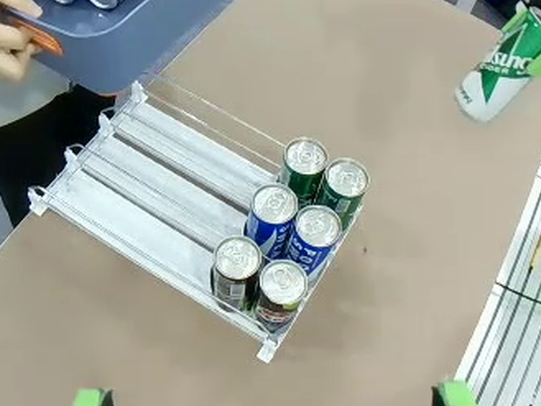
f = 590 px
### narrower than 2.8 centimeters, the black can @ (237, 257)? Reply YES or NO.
NO

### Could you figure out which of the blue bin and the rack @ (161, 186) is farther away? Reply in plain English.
Between the blue bin and the rack @ (161, 186), the greater distance from the camera belongs to the rack.

